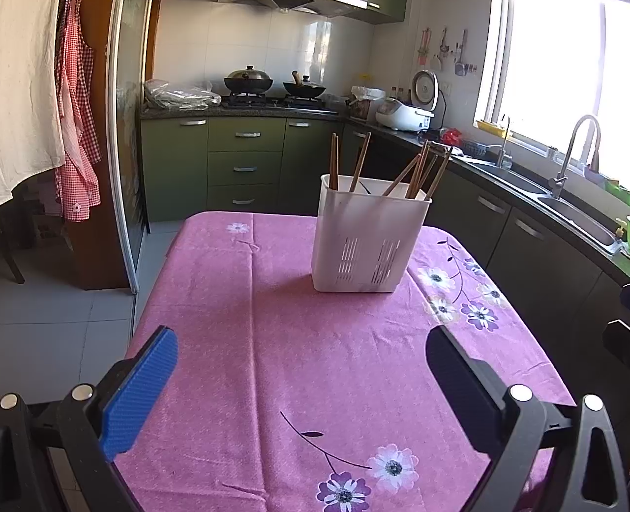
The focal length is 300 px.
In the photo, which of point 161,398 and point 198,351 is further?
point 198,351

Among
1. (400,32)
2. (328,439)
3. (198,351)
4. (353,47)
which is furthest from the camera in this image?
(353,47)

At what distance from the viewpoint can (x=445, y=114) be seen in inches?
66.56

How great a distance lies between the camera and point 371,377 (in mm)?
324

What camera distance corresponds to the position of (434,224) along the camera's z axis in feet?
4.174

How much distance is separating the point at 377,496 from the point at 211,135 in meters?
1.792

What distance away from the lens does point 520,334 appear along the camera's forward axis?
405 millimetres

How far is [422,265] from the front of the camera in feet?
1.781

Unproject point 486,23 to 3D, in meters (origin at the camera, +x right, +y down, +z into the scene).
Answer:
(1.064, -1.377, 1.193)

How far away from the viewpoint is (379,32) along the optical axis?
1.982m

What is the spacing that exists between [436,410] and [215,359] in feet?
0.844

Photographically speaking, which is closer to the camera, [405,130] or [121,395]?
[121,395]

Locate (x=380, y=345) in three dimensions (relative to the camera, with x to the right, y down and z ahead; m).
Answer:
(0.084, 0.114, 0.368)

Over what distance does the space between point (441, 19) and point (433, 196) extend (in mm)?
1411

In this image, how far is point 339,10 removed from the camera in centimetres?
162.7

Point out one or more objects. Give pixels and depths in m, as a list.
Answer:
- white slotted utensil holder (366, 243): 0.399 m
- pink flowered cloth (329, 366): 0.332 m

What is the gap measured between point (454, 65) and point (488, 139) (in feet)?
1.844

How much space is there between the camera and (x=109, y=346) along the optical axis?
1.033 meters
